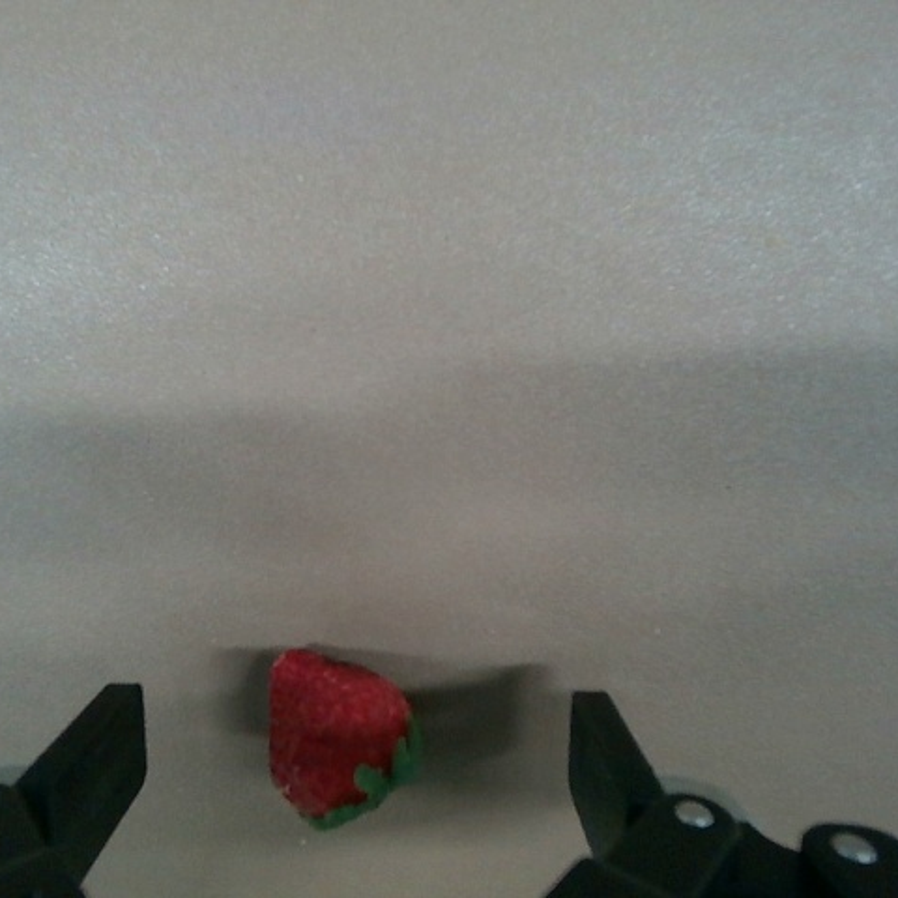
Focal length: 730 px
The distance from the fingertips to the strawberry is 2 cm.
